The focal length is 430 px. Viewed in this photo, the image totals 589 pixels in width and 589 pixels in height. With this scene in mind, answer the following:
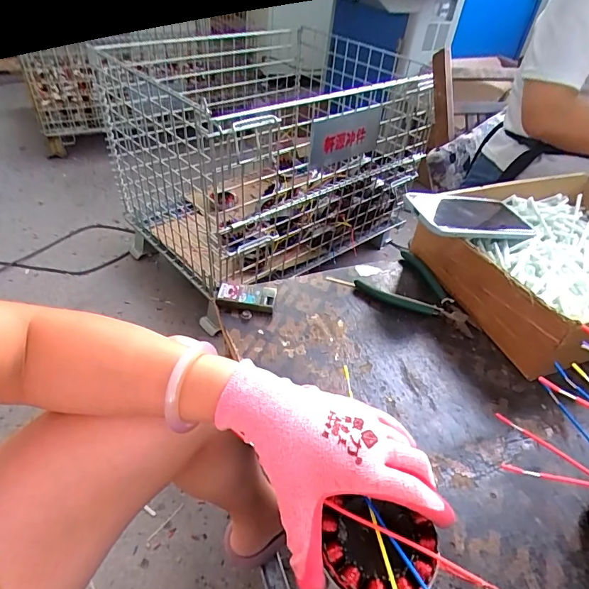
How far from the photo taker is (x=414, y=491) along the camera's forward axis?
290 mm

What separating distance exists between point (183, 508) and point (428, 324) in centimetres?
66.2

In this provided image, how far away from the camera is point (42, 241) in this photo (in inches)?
59.57

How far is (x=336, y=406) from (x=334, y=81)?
1789 millimetres

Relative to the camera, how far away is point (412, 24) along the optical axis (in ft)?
4.991

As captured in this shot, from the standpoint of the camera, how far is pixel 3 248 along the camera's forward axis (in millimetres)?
1463

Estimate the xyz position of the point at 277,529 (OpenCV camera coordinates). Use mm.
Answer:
(-25, 351, 637)

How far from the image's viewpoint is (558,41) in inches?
29.67

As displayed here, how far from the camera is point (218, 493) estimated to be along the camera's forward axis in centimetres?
49.0

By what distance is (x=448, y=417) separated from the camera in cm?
41.7

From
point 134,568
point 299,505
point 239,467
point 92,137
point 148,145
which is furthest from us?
point 92,137

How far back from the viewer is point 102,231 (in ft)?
5.139

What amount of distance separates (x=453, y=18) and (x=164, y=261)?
4.818 ft

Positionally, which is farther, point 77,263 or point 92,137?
point 92,137

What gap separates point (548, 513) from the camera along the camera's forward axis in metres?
0.358

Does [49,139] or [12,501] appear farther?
[49,139]

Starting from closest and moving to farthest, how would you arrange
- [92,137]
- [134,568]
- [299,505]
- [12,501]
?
[299,505] < [12,501] < [134,568] < [92,137]

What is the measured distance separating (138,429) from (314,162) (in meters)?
0.909

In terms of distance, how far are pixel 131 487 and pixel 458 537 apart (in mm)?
267

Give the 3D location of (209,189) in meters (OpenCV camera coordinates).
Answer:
(-0.202, -0.251, 1.019)

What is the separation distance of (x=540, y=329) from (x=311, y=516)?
0.299 metres

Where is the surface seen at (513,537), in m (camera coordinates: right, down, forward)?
(0.175, 0.194, 0.341)
